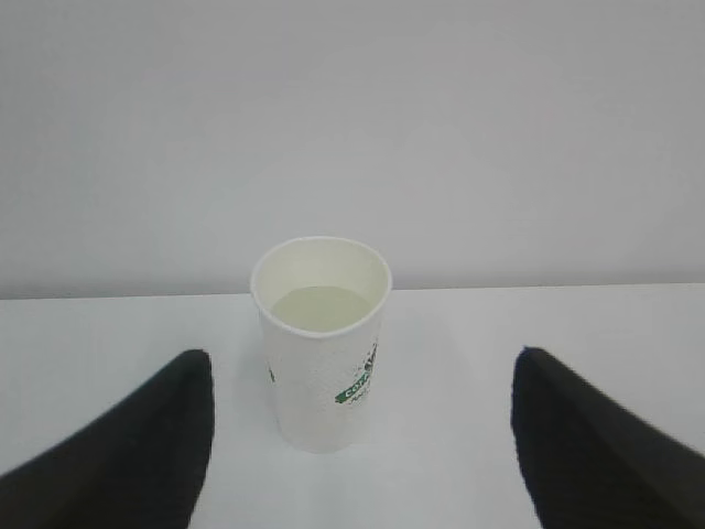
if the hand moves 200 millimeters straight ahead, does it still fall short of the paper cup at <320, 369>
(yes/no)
No.
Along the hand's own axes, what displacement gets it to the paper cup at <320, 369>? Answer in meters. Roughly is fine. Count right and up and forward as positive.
(-0.02, -0.09, 0.14)
